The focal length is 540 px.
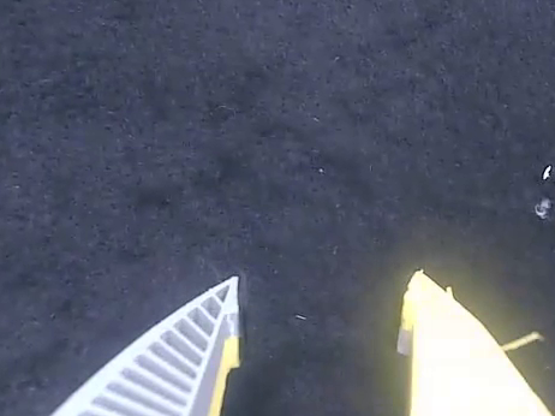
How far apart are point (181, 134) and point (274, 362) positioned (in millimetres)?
77

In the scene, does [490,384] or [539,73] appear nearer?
[490,384]

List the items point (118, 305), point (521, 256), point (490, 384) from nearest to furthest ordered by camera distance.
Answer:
1. point (490, 384)
2. point (118, 305)
3. point (521, 256)

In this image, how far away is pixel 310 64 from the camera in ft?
0.649

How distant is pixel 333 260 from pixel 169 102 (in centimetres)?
7.4

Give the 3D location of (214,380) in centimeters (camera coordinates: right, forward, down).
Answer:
(-1.2, 10.5, 3.3)

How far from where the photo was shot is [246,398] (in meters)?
0.163

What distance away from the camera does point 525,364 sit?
0.646 ft

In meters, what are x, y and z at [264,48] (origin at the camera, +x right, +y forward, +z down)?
(-0.004, 0.193, -0.056)

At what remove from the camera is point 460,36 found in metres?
0.226

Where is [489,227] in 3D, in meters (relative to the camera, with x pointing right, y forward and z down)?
(0.082, 0.207, 0.008)

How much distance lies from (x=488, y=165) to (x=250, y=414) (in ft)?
0.430

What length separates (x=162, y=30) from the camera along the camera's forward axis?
0.600 ft

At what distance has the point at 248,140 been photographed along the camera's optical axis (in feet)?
0.597

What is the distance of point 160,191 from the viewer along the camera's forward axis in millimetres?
169

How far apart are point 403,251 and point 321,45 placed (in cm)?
8.1

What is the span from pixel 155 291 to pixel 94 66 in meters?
0.072

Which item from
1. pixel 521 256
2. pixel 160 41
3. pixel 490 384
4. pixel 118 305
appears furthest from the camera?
pixel 521 256

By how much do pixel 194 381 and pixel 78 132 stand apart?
0.097 meters

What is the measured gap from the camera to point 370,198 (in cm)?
19.3

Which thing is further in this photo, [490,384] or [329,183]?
[329,183]

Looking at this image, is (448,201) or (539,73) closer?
(448,201)

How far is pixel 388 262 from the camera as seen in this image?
189mm
